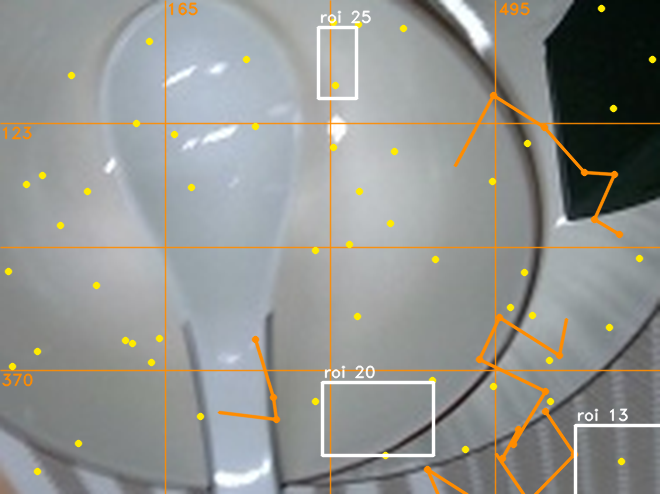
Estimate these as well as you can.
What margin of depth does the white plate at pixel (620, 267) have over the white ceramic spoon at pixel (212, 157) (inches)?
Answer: 1.6
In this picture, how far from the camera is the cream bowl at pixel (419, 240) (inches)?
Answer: 6.4
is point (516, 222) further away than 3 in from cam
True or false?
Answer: True.
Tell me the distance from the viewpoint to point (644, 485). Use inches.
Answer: 11.2
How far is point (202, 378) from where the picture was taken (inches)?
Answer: 6.0
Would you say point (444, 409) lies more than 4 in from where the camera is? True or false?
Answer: True.
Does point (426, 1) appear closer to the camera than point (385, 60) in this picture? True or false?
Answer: True.
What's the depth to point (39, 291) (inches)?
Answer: 6.1
